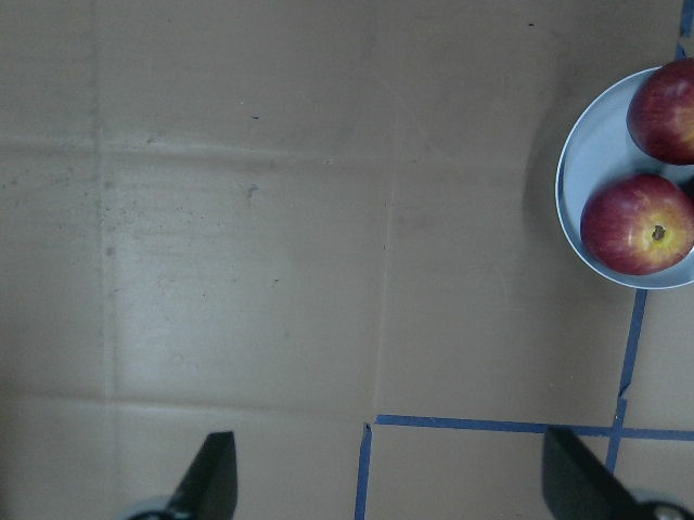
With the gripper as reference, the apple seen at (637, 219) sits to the right.
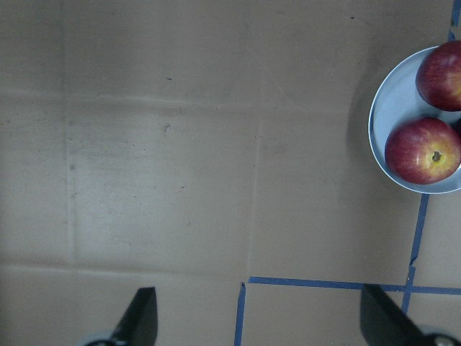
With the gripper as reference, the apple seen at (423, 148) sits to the right.
